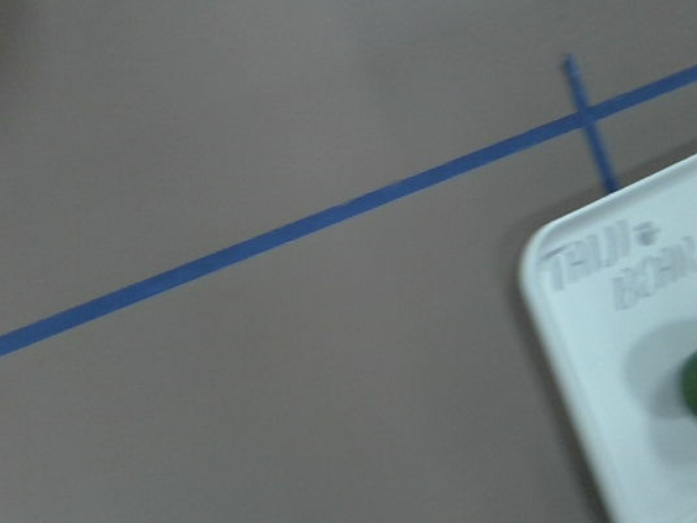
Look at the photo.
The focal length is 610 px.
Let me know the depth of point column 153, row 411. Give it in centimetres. ~29.0cm
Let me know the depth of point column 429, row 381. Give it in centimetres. ~32.4cm
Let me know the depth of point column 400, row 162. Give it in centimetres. ~32.4cm
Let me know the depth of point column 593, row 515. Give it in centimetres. ~34.1cm
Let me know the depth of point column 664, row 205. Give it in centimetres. ~35.9cm
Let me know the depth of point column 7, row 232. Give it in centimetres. ~27.8cm
